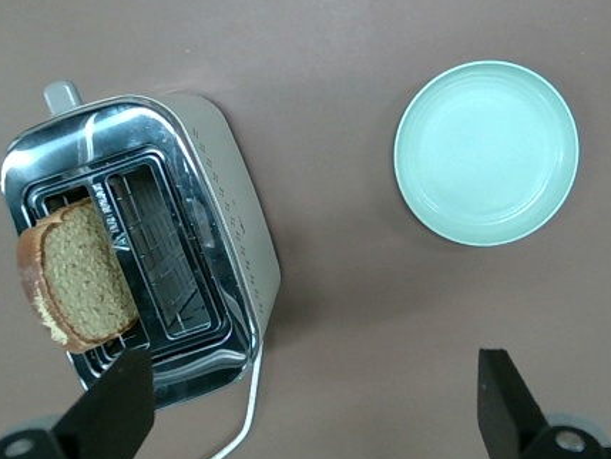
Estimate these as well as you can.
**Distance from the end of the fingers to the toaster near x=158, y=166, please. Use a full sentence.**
Measured from the fingertips, the toaster near x=158, y=166 is 29.5 cm away.

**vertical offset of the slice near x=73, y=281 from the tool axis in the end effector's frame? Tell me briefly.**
It's 5.3 cm down.

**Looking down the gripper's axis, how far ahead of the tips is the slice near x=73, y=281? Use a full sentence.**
The approach depth from the fingertips to the slice near x=73, y=281 is about 23.3 cm.

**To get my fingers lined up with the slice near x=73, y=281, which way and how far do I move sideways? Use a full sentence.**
The side-to-side move that centers the gripper on the slice near x=73, y=281 is 19.4 cm left.

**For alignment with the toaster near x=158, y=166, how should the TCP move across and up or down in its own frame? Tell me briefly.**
Go 13.8 cm left and 2.8 cm up.

